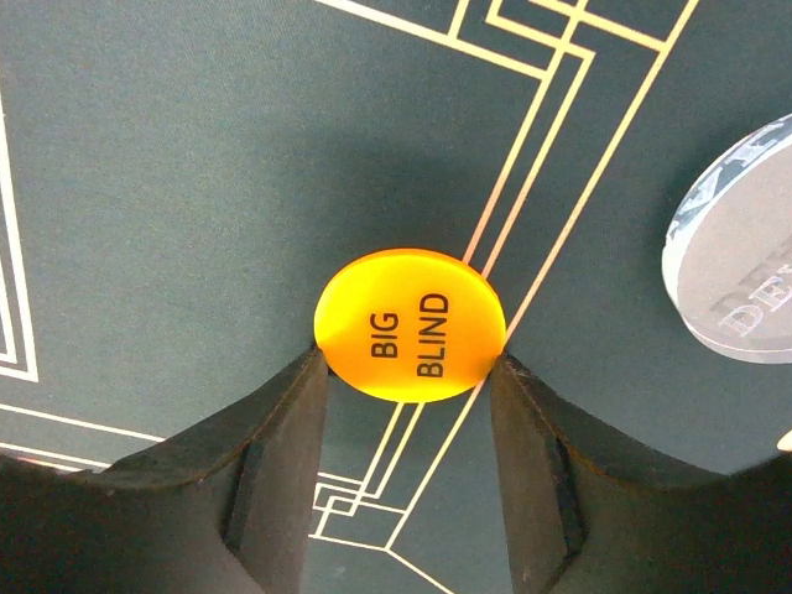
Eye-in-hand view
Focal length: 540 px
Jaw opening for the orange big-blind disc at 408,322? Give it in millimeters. approximately 48 millimeters
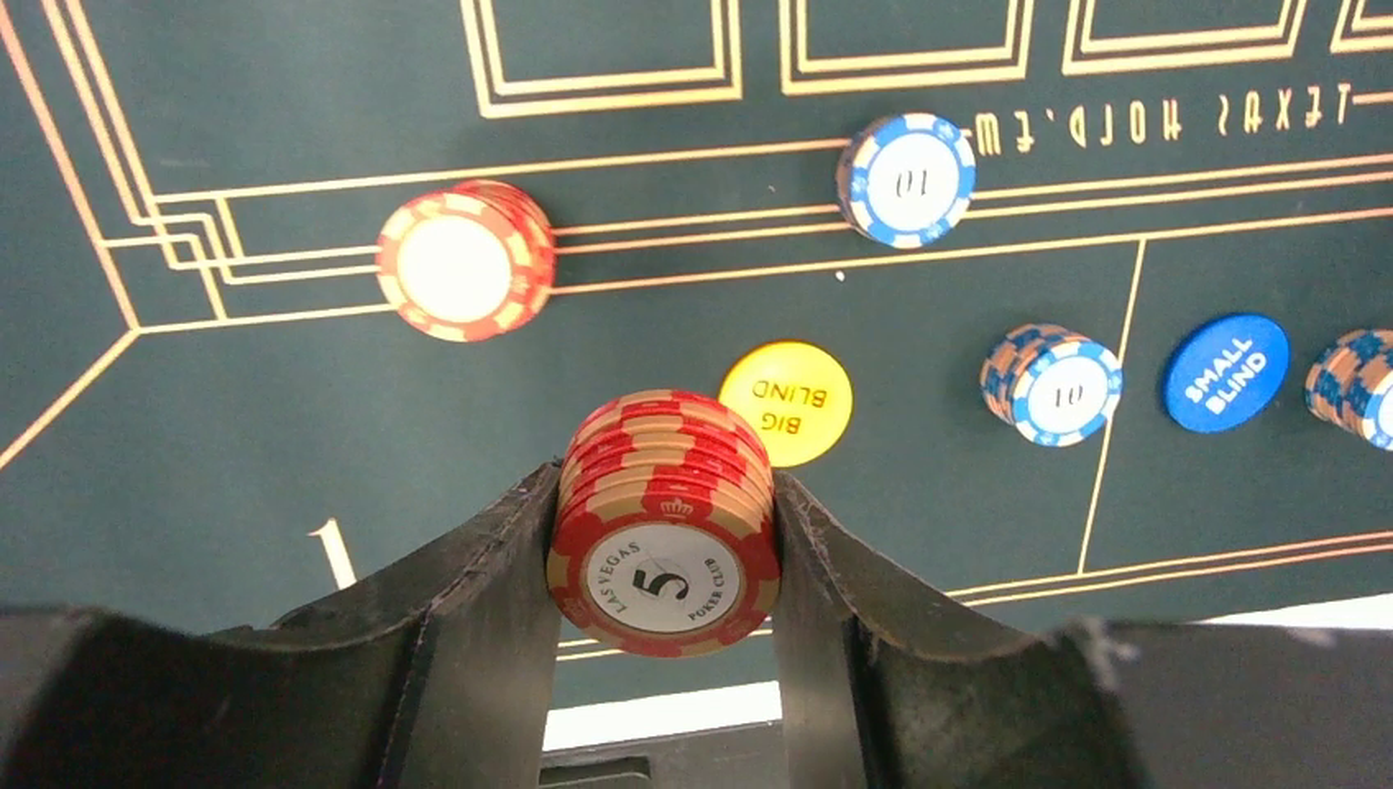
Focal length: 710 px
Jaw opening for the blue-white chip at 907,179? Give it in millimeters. approximately 42 millimeters
